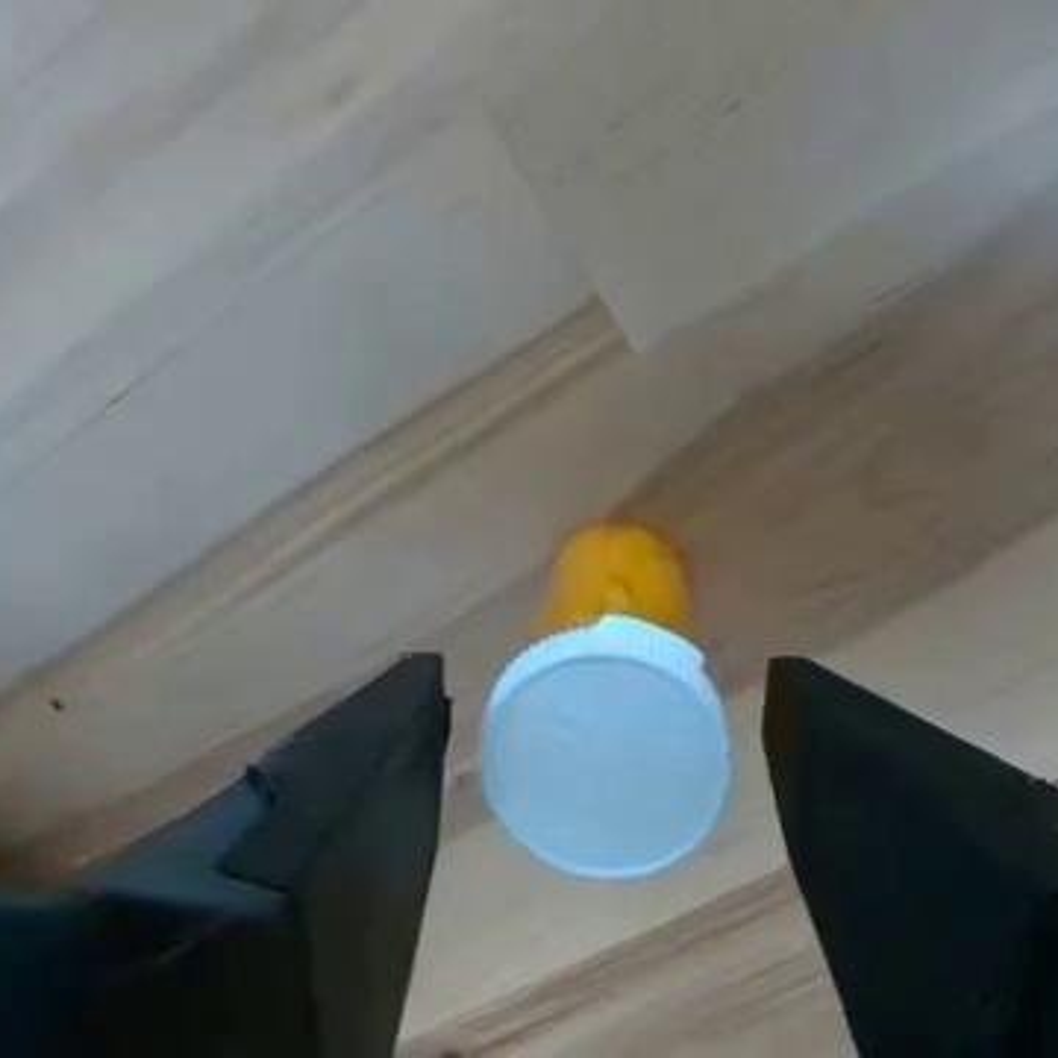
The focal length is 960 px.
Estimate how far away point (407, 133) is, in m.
0.138
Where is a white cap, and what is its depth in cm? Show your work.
Pixel: (601, 747)
Edges: (606, 618), (606, 877)
Apparent size = 877 - 618 = 259 px
Actual size: about 2.7 cm
Depth = focal length * actual size / apparent size = 960 * 2.7 / 259 = 10.0 cm
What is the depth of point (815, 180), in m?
0.134
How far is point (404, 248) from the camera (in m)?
0.142
